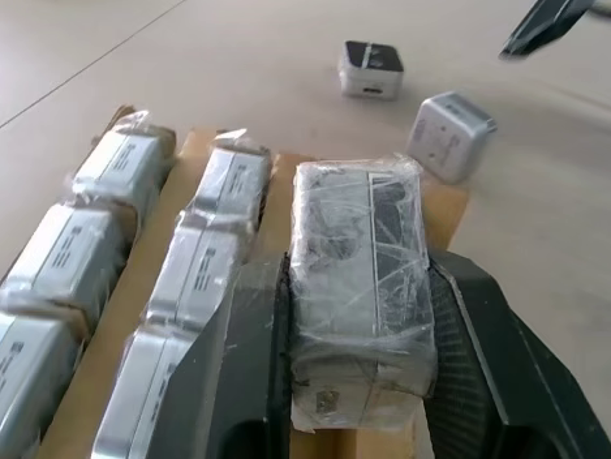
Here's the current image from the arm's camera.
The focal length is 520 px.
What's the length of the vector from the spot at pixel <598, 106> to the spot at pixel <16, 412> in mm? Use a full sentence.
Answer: As the crow flies, the spot at pixel <598, 106> to the spot at pixel <16, 412> is 396 mm.
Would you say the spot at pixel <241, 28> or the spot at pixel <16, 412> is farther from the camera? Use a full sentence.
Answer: Given the spot at pixel <241, 28> and the spot at pixel <16, 412>, the farther one from the lens is the spot at pixel <241, 28>.
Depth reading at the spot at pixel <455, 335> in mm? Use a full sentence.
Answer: Looking through the camera, the spot at pixel <455, 335> is about 71 mm away.
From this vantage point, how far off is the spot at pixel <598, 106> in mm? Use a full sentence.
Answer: Looking through the camera, the spot at pixel <598, 106> is about 368 mm away.
